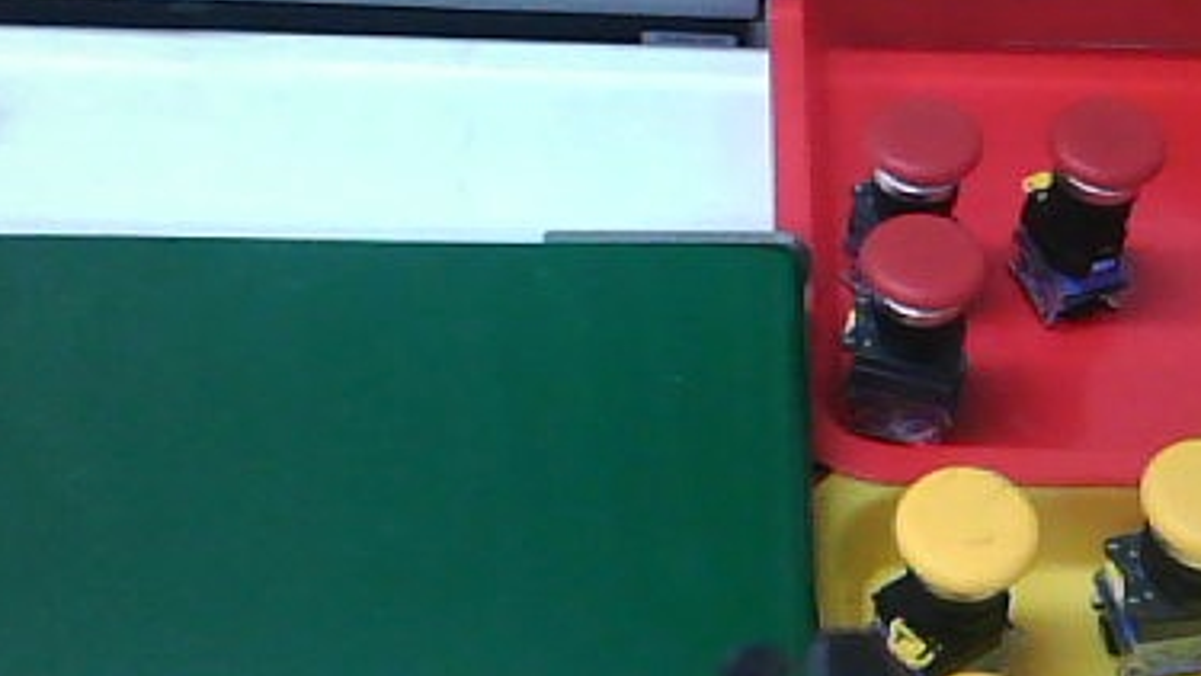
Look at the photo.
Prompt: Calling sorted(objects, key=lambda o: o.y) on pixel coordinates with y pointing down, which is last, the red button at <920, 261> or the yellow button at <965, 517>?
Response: the yellow button

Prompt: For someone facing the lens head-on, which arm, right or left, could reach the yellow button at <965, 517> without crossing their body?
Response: left

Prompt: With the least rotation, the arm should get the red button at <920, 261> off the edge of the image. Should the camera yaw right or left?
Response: left

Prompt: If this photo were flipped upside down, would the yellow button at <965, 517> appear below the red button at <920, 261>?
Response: no

